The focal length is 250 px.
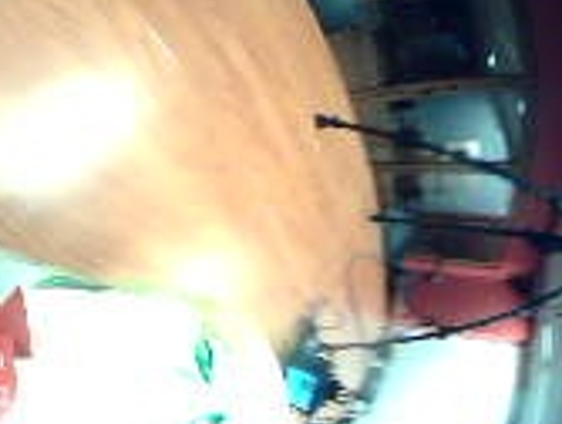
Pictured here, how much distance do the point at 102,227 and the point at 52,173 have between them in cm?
7.3

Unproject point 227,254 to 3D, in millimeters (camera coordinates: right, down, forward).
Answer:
(-76, 62, 364)

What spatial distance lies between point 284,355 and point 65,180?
1.766 ft

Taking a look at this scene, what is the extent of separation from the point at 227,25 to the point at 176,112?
206 mm

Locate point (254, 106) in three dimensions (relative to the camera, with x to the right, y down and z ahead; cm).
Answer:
(-3.8, -17.8, 41.1)

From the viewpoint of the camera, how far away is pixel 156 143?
0.26 meters

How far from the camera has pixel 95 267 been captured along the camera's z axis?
20.0cm

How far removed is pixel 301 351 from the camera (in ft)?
1.92

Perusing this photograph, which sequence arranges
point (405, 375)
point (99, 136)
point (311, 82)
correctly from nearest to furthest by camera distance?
point (99, 136)
point (311, 82)
point (405, 375)

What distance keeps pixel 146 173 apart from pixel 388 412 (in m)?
2.43

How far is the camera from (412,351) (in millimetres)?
1901

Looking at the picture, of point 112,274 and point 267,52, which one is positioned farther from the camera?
point 267,52

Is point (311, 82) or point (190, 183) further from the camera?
point (311, 82)

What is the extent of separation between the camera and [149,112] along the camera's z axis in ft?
0.81

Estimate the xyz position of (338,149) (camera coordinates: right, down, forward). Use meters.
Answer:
(0.169, -0.176, 0.740)

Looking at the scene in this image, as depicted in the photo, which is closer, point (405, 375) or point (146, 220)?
point (146, 220)

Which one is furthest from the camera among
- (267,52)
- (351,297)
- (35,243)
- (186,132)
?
(351,297)

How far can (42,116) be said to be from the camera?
14.9 cm

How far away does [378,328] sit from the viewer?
141.5cm

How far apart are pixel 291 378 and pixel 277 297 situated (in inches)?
8.81

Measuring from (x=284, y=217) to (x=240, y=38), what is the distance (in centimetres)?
33.1

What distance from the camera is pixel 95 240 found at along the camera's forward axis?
0.656ft

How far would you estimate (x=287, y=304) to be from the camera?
0.52 m
